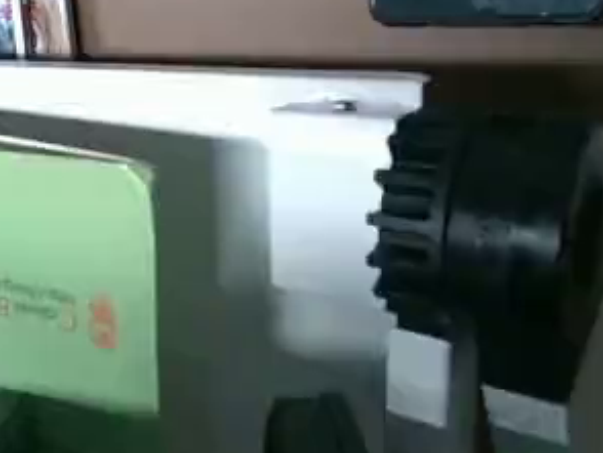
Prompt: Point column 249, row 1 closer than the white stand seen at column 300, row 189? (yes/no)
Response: no

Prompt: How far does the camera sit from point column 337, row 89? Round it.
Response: 16cm

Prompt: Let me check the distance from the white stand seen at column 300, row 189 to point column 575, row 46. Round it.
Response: 13cm

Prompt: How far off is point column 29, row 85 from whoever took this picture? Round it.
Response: 20cm

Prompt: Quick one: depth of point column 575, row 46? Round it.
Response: 24cm

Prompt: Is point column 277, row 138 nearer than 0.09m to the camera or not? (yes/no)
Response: no

